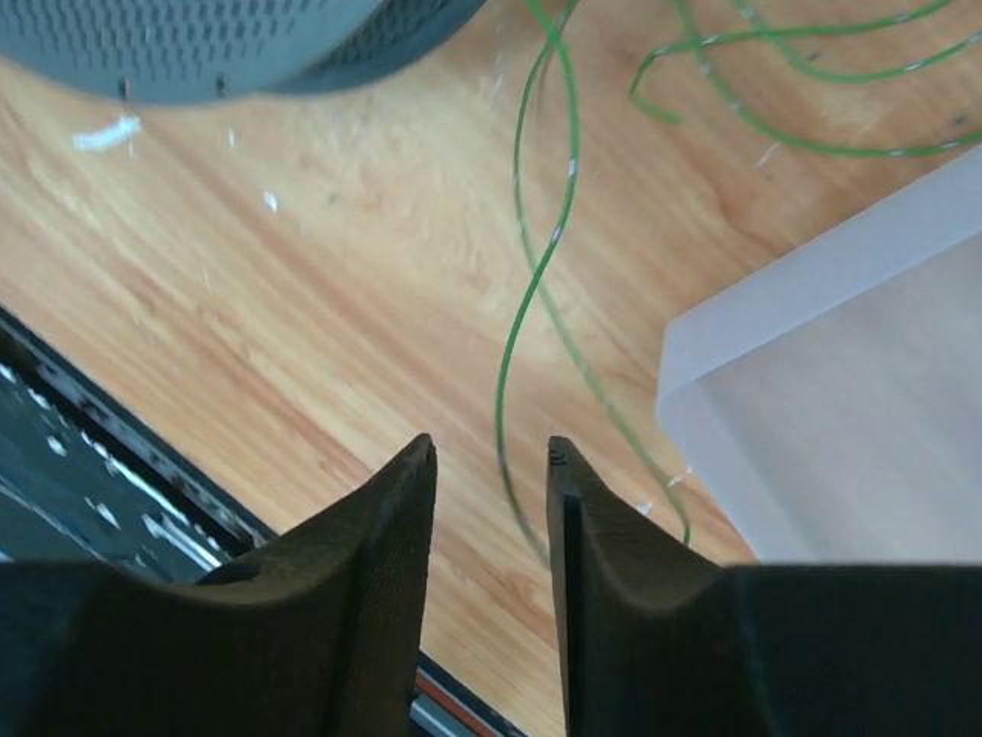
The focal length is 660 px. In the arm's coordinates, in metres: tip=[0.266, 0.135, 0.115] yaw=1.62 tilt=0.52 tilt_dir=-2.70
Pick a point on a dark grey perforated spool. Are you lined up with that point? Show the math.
Dark grey perforated spool: pixel (158, 52)
Going straight down, the gripper lands at: (565, 312)
Error right in the image ≈ -0.095 m
Error up in the image ≈ 0.085 m
Image right, in the arm's axes = (cos(yaw), sin(yaw)) = (cos(1.62), sin(1.62)) = (-0.049, 0.999)
Image up, in the arm's axes = (-sin(yaw), cos(yaw)) = (-0.999, -0.049)
Move = error right × image right + error up × image up = -0.095 × (-0.049, 0.999) + 0.085 × (-0.999, -0.049) = (-0.080, -0.099) m
Goal = tip + move = (0.266, 0.135) + (-0.080, -0.099) = (0.186, 0.036) m
Length of the move = √((-0.080)² + (-0.099)²) = 0.127 m
Lined up (within 0.02 m)? 0.127 ≥ 0.02, so no
